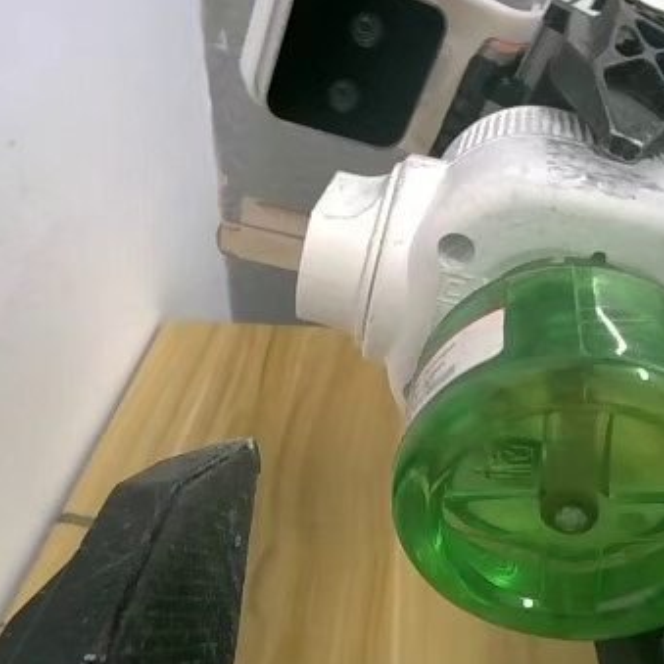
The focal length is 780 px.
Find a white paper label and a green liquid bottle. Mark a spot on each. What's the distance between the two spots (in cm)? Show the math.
White paper label: at (473, 345), depth ≈ 9.7 cm
Green liquid bottle: at (582, 476), depth ≈ 9.2 cm
Offset across the image ≈ 2.0 cm
Depth offset = 9.7 − 9.2 = 0.5 cm
Straight-line distance = √(offset across the image² + depth offset²) = √(2.0² + 0.5²) = 2.1 cm
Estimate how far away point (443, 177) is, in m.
0.13
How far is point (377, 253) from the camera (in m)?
0.12
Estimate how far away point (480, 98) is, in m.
0.19
